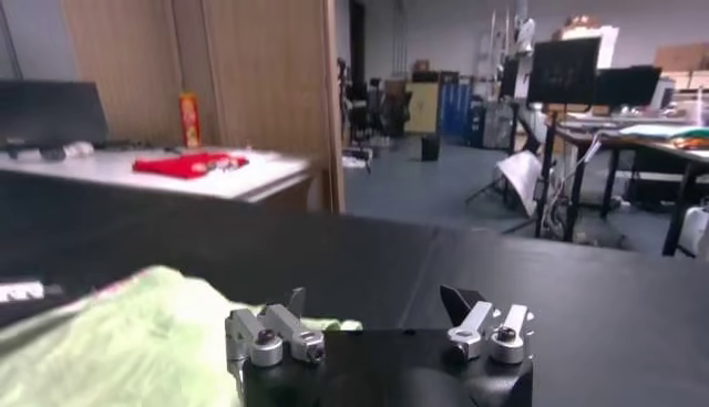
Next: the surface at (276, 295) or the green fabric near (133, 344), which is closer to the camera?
the green fabric near (133, 344)
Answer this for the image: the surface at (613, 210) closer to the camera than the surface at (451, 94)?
yes
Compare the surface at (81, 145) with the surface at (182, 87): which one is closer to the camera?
the surface at (81, 145)
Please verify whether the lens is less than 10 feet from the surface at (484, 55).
no
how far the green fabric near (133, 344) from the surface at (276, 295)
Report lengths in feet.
0.5 feet
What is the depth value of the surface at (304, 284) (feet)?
1.4 feet
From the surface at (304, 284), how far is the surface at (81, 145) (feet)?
4.2 feet
